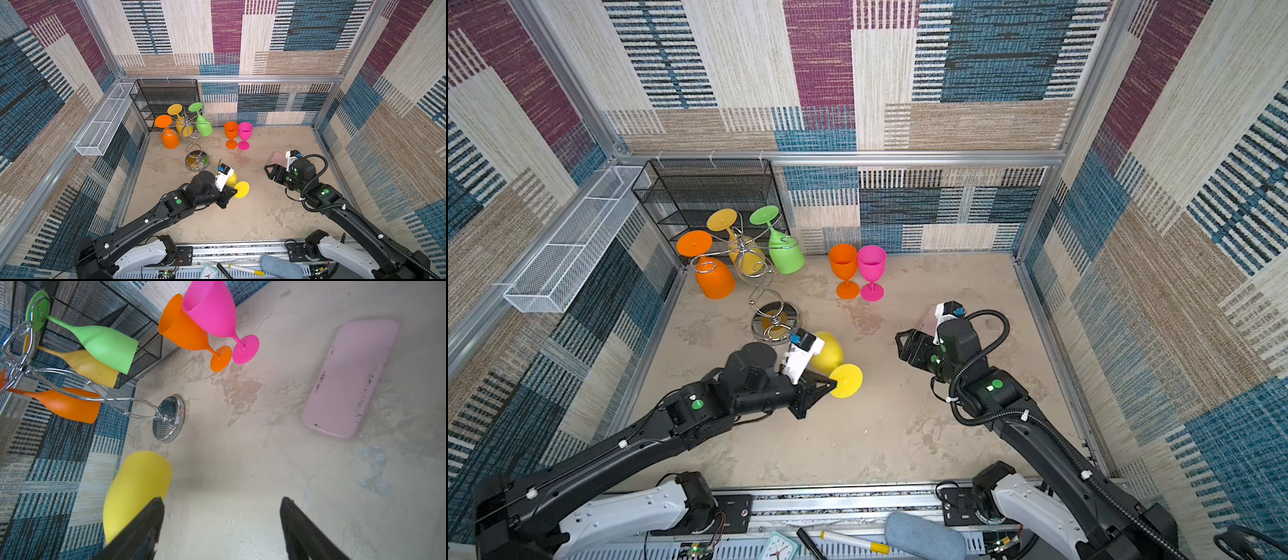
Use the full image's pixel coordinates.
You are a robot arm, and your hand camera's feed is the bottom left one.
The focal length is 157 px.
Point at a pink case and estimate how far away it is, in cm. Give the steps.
Pixel: (349, 378)
Edge pixels: (324, 434), (373, 319)
Span in the image = √((373 - 324)² + (434 - 319)²) = 125 px
Physical span ≈ 16.8 cm
Depth = focal length × physical span / span in the image = 157 × 16.8 / 125 = 21.1 cm
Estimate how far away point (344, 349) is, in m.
0.234
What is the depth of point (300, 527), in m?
0.072
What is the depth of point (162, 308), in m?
0.516
